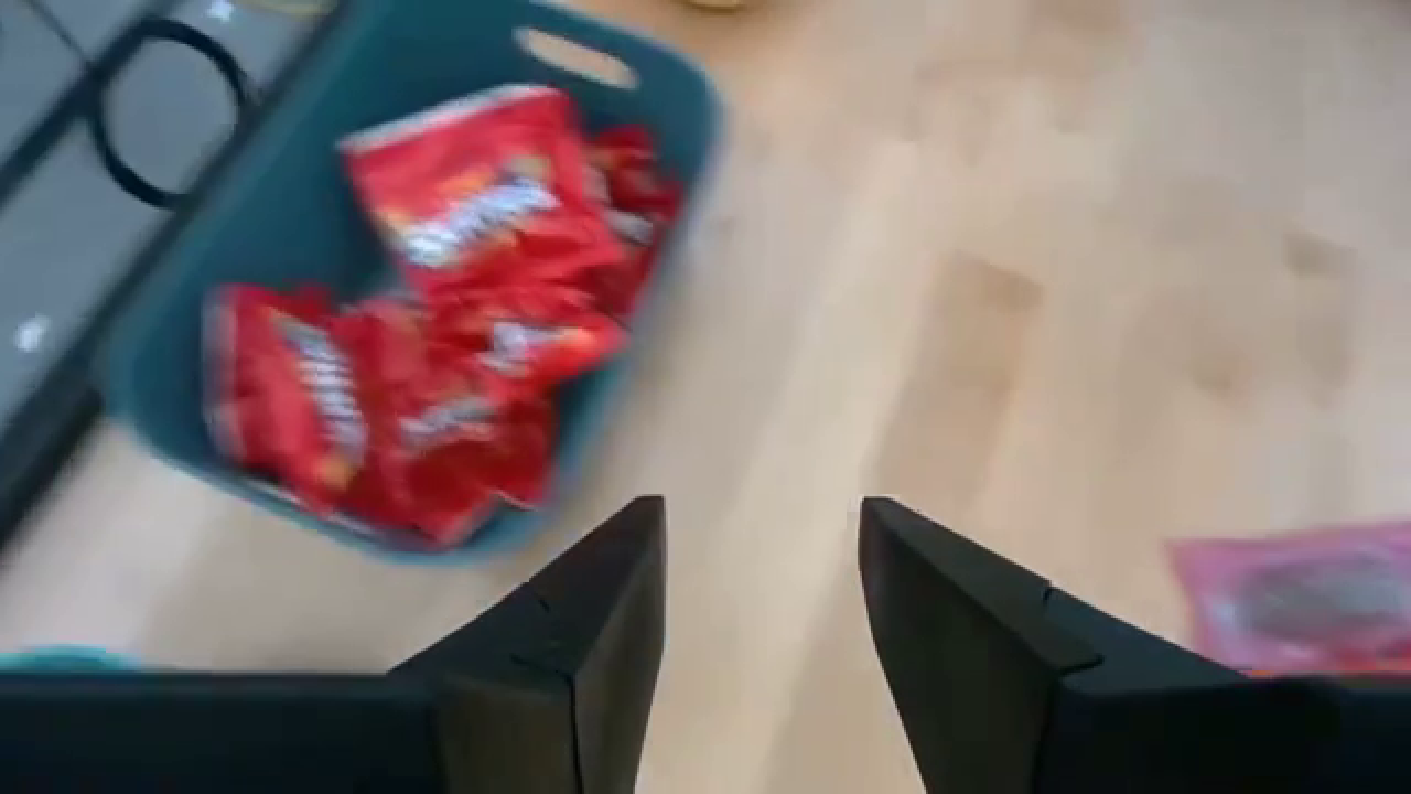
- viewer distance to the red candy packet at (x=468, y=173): 26.7 cm.
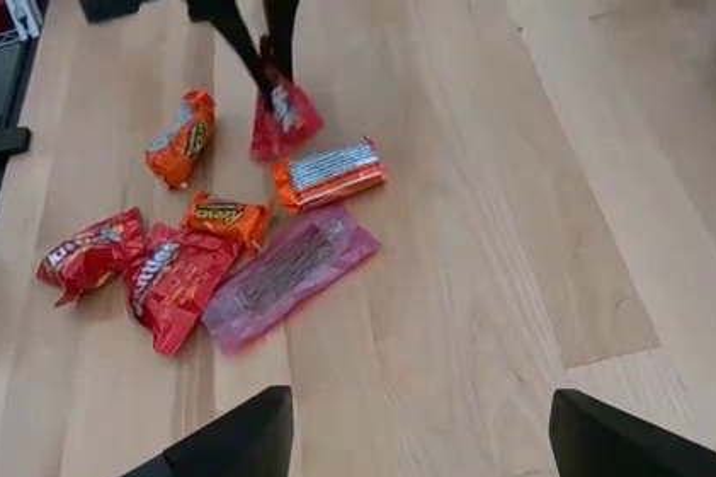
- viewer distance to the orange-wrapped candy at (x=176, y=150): 38.2 cm.
